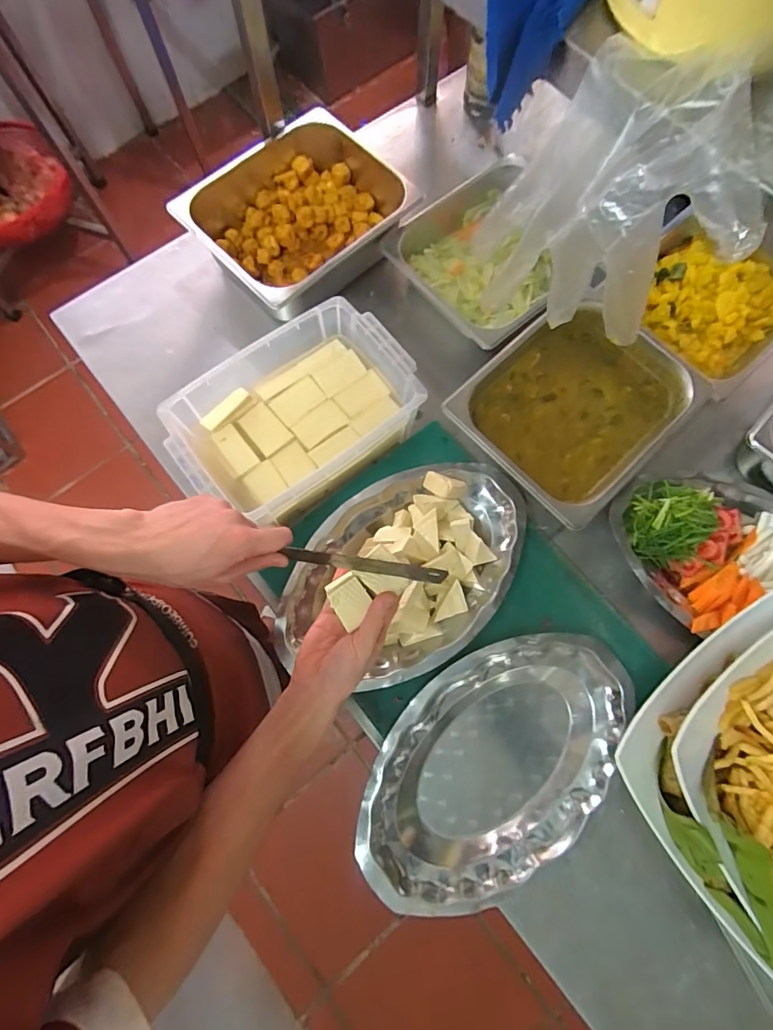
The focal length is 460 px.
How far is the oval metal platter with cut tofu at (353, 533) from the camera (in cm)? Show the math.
Endpoints: (287, 581), (513, 579)
Actual size ≈ 30.6 cm
Apparent size = √((513 - 287)² + (581 - 579)²) = 226 px
Depth = focal length · actual size / apparent size = 460 · 30.6 / 226 = 62.3 cm
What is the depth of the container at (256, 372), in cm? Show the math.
Endpoints: (189, 483), (399, 343)
Actual size ≈ 36.2 cm
Apparent size = √((399 - 189)² + (483 - 343)²) = 252 px
Depth = focal length · actual size / apparent size = 460 · 36.2 / 252 = 66.1 cm
